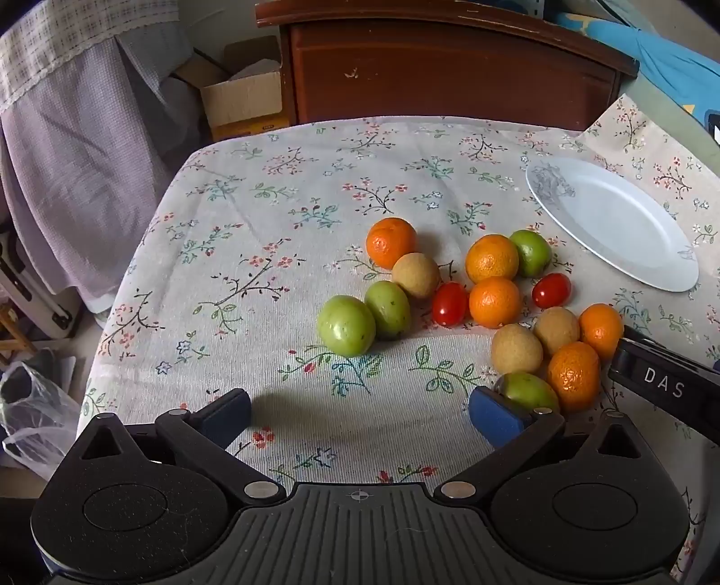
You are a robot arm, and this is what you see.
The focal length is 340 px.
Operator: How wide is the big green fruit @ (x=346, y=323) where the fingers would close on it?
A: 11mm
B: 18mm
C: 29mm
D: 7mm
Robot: C
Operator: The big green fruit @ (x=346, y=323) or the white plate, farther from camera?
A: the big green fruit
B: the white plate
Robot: B
